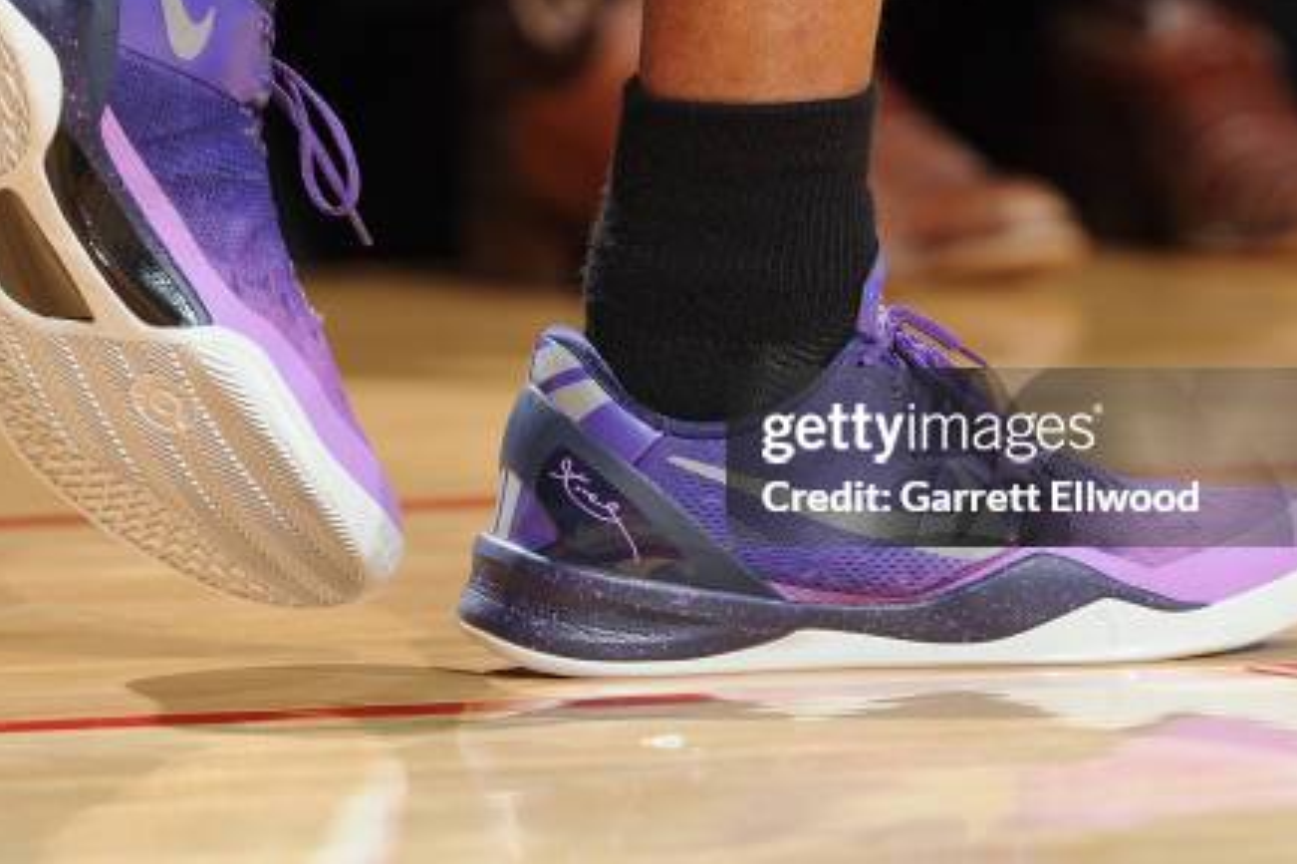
Seen from the camera, the white rubber outsole at column 1023, row 647 lies at a depth of 5.7 feet.
The black crew sock at column 730, row 249 has a width of 0.3 feet.
Seen from the camera, the purple basketball shoe at column 844, row 560 lies at a depth of 5.7 feet.
The photo places the purple shoelace at column 315, row 147 at a depth of 6.0 feet.
